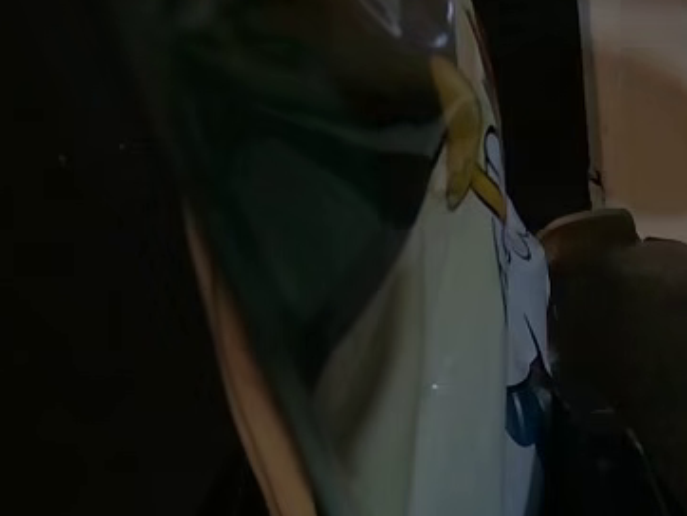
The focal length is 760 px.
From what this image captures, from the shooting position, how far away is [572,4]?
1.693ft

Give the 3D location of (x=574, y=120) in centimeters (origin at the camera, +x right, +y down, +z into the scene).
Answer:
(16.0, -9.4, 53.0)

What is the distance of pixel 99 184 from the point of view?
20.24 inches

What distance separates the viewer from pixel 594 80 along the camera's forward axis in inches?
21.74

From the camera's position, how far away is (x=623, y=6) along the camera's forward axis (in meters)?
0.55

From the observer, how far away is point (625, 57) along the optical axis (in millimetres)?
550

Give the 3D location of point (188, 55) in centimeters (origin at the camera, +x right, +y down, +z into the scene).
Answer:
(-1.3, -1.7, 6.6)

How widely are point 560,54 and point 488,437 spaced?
19.49 inches

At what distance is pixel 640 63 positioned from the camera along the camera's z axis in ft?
1.80

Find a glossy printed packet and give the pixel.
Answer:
[414, 359]

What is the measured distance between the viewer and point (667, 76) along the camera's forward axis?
550 mm

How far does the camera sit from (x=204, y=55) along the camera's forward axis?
67 millimetres

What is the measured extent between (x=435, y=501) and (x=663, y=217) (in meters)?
0.56
